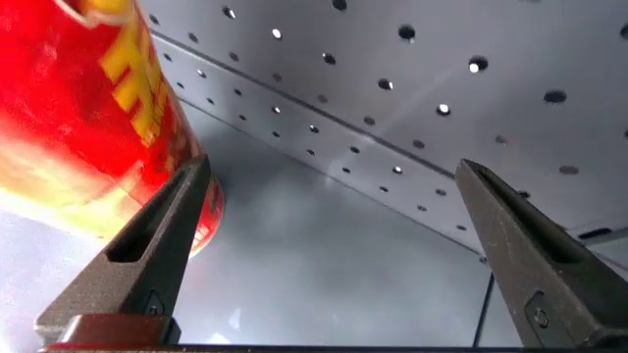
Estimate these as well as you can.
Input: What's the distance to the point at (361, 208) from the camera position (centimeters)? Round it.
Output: Around 21 cm.
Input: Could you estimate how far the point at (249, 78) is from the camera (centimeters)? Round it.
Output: 17 cm or so.
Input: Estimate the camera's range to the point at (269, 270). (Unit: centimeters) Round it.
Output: 20 cm, roughly.
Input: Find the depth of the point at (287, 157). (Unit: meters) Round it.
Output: Estimated at 0.22 m.
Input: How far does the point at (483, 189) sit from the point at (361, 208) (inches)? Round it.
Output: Looks like 4 in.
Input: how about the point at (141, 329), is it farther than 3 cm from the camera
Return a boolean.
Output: True
